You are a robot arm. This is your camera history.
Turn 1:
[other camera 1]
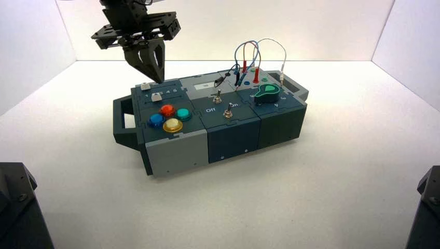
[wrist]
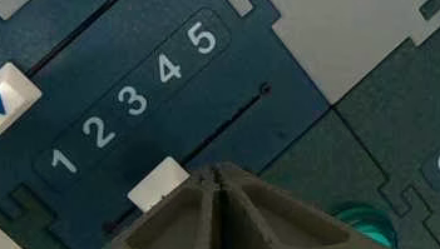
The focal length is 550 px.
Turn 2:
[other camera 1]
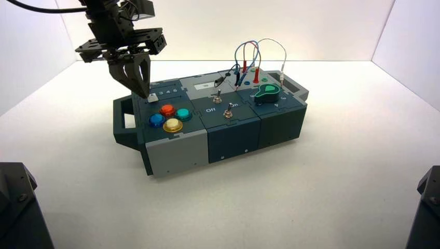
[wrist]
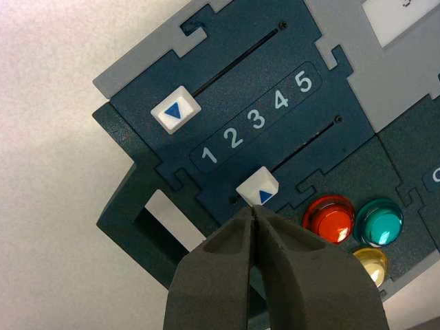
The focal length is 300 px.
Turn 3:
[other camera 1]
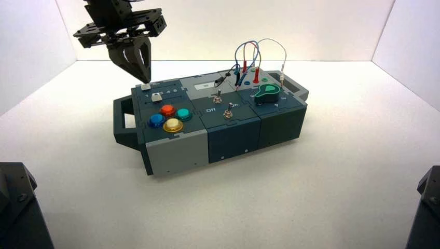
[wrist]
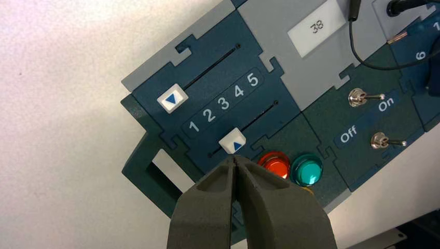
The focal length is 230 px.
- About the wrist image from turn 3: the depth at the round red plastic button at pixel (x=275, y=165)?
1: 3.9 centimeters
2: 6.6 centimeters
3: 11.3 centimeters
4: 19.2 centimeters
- 4
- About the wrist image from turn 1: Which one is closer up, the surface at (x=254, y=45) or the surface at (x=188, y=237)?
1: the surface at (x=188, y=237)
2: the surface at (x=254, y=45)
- 1
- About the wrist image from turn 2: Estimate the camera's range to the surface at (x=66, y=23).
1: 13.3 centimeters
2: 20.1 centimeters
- 2
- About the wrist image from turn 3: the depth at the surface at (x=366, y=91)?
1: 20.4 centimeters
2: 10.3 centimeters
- 1
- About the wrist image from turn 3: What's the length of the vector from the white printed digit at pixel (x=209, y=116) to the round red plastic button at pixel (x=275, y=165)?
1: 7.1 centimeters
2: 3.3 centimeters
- 1
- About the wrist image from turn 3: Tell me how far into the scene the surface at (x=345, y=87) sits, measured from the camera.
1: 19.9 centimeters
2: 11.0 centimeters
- 1
